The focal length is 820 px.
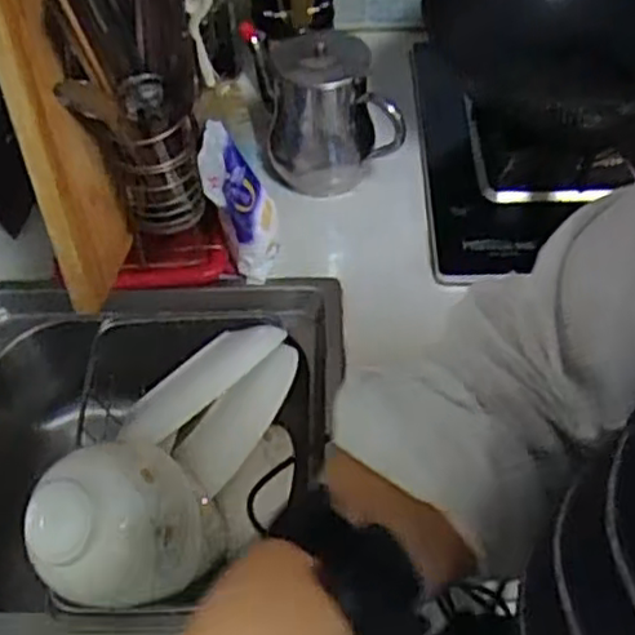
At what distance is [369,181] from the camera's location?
3.016ft

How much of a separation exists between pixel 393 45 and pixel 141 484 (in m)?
0.777

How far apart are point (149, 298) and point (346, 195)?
0.829 feet

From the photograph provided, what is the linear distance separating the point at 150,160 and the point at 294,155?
265 mm

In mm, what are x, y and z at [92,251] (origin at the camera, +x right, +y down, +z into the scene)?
(-182, -54, 661)

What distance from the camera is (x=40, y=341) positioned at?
2.749 feet

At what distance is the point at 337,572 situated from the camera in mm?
309

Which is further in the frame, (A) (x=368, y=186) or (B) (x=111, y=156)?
(A) (x=368, y=186)

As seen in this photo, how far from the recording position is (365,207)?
0.919 meters

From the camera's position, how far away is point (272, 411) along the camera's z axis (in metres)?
0.719

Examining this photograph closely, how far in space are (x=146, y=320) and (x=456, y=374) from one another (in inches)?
21.84

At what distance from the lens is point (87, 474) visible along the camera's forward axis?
617 millimetres

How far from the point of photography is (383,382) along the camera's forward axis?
0.353 m

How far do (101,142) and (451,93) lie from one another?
1.715ft

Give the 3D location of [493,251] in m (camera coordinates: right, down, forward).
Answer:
(0.186, -0.070, 0.867)

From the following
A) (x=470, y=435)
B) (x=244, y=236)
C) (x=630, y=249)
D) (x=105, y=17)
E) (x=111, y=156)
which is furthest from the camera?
(x=244, y=236)

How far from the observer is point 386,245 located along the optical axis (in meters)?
0.897

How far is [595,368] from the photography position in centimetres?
32.9

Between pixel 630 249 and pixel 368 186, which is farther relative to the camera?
pixel 368 186

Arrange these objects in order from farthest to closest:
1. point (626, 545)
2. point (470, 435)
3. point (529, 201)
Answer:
point (529, 201) > point (470, 435) > point (626, 545)

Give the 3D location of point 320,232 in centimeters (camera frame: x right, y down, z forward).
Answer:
(0.3, -9.3, 90.1)

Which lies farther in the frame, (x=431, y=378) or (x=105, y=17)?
(x=105, y=17)

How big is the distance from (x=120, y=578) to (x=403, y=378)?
36.8 cm
